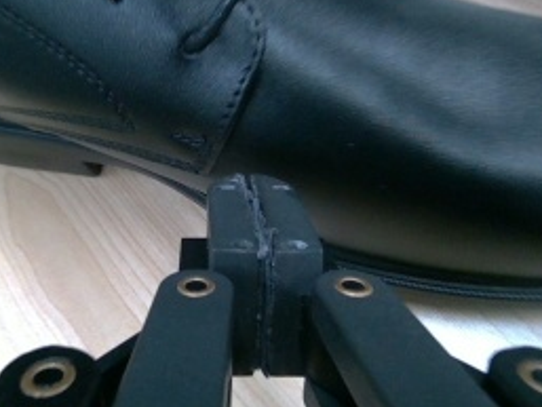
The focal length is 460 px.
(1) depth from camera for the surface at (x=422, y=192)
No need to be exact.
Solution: 131 millimetres.
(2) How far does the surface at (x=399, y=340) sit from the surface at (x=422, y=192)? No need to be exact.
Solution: 73 millimetres.
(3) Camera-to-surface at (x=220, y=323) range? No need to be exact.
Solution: 66 millimetres.
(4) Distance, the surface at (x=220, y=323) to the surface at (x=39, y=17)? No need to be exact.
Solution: 102 millimetres.
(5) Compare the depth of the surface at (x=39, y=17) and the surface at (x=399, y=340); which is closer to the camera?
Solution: The surface at (x=399, y=340).
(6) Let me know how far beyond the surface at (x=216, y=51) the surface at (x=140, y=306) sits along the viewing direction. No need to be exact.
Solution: 31 millimetres.
